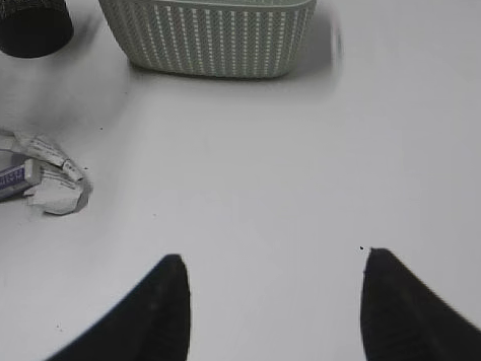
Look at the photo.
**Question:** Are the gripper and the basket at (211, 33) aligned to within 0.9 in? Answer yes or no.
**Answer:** no

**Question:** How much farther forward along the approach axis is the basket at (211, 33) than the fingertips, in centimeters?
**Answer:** I'd say 35.9 cm.

